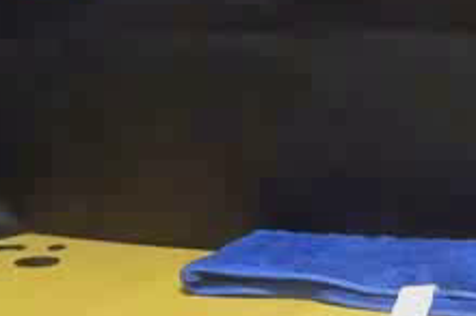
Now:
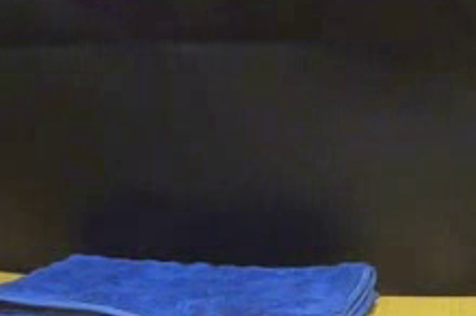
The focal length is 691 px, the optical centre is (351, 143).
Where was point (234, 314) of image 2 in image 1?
[446, 280]
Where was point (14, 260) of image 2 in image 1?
[193, 237]
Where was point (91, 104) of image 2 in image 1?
[291, 88]
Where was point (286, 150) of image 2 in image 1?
out of view
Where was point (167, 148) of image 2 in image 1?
[365, 129]
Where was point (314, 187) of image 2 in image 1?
out of view
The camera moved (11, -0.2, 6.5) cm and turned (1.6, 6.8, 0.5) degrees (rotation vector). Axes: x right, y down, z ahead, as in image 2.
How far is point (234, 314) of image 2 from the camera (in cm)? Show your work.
In image 1: (446, 280)
Lens distortion: too large to triangulate
Depth ≈ 55.3 cm
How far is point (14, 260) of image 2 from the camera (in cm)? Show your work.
In image 1: (193, 237)
Lens distortion: too large to triangulate
Depth ≈ 72.7 cm
